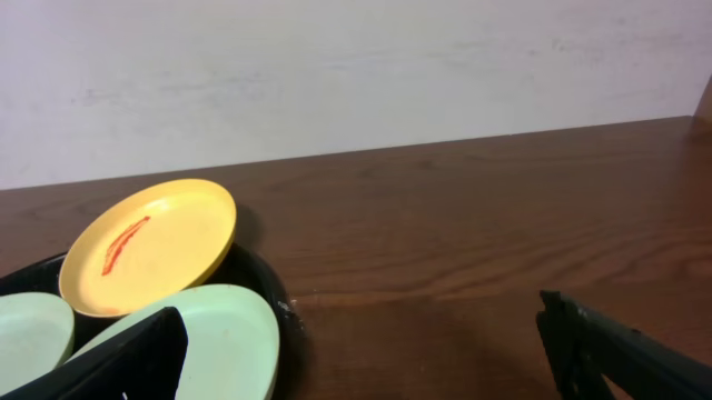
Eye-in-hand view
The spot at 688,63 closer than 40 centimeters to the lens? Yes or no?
No.

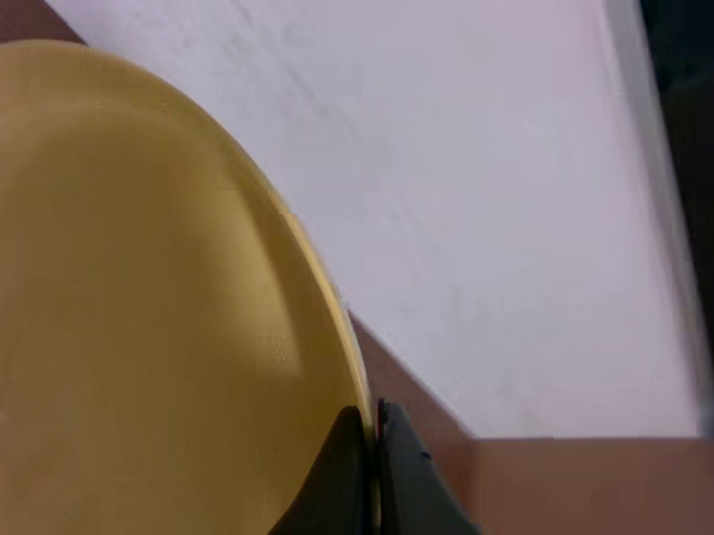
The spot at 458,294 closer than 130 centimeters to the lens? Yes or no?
Yes.

